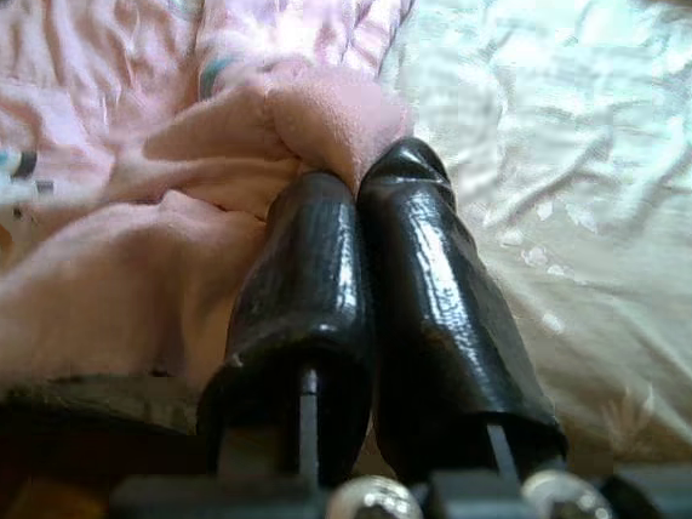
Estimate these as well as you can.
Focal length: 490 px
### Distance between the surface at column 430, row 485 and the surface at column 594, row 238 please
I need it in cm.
49.8 centimeters

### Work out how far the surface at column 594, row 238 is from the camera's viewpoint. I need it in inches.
19.5 inches

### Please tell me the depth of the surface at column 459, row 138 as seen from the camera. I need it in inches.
22.2 inches

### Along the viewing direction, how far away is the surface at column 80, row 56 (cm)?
53.6 centimeters

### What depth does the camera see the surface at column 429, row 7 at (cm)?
68.2 centimeters

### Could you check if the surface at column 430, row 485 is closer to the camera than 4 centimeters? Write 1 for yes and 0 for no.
0

